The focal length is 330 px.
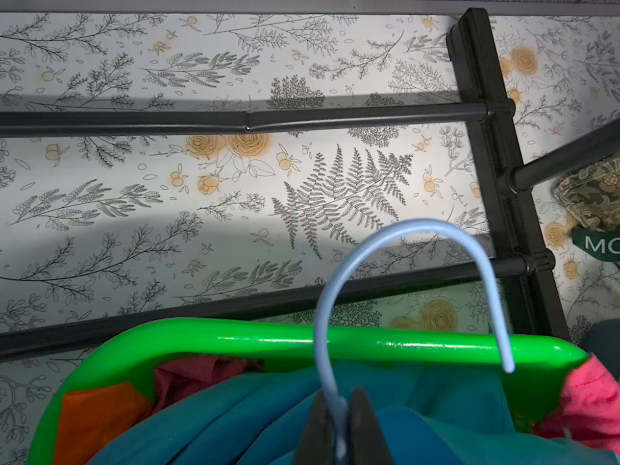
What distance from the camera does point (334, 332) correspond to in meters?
0.210

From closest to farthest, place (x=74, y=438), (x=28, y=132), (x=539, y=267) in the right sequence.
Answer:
(x=74, y=438), (x=28, y=132), (x=539, y=267)

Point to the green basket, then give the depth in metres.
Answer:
(420, 346), 0.215 metres

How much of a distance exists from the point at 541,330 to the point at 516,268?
60 mm

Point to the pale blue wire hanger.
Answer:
[400,229]

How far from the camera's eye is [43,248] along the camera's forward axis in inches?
11.20

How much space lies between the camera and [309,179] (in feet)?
1.069

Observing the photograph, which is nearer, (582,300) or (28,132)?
(28,132)

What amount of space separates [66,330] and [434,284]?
283mm

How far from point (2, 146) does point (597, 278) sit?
0.598m

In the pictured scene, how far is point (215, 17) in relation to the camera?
13.40 inches

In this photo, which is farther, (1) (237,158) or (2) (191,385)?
(1) (237,158)

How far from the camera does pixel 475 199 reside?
0.349m

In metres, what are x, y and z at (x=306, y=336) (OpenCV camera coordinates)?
(-0.001, 0.059, 0.206)

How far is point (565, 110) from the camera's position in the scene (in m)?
0.390

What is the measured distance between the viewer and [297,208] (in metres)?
0.319

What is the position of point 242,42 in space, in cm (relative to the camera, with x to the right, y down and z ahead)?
(-6.8, -18.4, 34.0)

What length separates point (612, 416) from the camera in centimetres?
22.4

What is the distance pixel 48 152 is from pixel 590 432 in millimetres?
474
